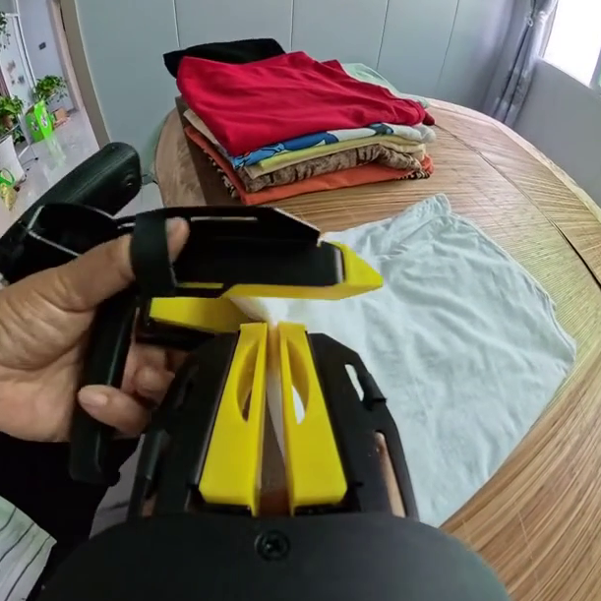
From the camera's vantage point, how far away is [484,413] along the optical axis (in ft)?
0.716

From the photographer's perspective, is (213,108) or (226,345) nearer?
(226,345)

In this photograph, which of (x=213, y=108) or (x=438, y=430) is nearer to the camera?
(x=438, y=430)

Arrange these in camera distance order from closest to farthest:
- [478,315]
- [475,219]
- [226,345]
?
1. [226,345]
2. [478,315]
3. [475,219]

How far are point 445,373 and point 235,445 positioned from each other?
23.7 centimetres

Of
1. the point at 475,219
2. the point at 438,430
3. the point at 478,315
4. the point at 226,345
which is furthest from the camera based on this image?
the point at 475,219

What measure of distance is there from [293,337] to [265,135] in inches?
11.57

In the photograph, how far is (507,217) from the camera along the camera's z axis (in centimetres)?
45.9

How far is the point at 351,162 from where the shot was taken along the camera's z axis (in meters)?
0.392

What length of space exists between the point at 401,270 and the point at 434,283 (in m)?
0.042

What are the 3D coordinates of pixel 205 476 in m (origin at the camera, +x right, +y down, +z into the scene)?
(-0.023, 0.043, 0.056)

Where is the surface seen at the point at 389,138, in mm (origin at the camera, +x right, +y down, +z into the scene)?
(137, -251, 377)

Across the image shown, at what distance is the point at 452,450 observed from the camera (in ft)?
0.647

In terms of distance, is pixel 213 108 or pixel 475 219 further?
pixel 475 219

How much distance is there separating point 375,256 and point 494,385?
0.619ft

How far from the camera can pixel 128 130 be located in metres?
1.096

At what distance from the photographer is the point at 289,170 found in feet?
1.160

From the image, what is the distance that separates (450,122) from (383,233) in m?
0.860

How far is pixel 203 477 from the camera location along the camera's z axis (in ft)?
0.182

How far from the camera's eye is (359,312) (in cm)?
26.2

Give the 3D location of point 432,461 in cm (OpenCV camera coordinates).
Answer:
(11.4, 13.1, 19.1)

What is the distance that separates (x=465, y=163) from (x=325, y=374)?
28.97 inches

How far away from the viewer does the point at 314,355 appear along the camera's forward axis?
0.098 m
